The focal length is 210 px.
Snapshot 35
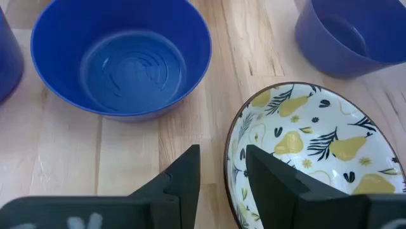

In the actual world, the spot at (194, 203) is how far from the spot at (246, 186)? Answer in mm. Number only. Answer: 82
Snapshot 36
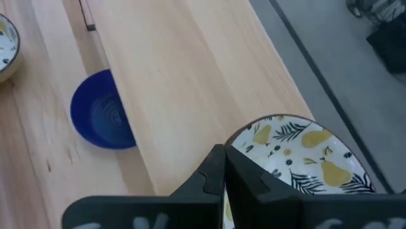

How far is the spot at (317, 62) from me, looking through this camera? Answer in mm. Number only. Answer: 1643
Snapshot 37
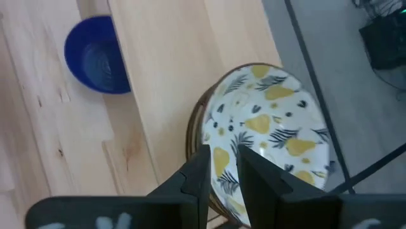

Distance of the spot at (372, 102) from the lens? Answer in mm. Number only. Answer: 1807
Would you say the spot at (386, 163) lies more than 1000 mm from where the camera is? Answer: yes
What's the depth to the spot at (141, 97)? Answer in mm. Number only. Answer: 193
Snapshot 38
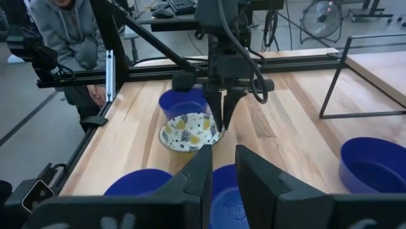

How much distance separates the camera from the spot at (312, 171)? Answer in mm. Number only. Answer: 352
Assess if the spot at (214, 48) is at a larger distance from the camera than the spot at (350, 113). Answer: no
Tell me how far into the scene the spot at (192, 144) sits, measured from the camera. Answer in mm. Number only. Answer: 400
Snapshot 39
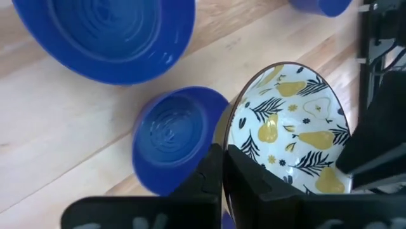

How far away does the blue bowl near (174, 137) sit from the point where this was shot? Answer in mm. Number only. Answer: 241
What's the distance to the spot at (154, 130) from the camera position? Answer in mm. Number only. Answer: 224
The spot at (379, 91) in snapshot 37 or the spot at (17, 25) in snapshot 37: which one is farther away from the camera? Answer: spot at (379, 91) in snapshot 37
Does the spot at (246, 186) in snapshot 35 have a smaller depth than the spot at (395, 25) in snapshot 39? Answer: yes
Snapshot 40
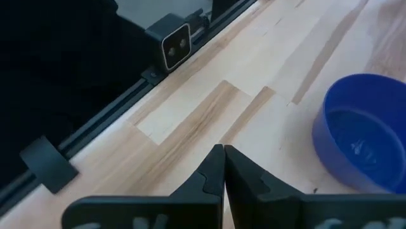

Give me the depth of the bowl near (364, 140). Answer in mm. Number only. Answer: 215
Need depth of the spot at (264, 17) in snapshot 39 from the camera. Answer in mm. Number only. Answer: 271
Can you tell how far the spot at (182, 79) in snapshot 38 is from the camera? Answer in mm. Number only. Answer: 355
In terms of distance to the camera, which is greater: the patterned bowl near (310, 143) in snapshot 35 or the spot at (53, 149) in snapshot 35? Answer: patterned bowl near (310, 143) in snapshot 35
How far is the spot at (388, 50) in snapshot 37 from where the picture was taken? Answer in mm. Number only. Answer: 1786
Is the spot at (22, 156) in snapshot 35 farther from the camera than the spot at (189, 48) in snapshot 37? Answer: no
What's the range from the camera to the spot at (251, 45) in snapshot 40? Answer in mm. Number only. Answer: 276
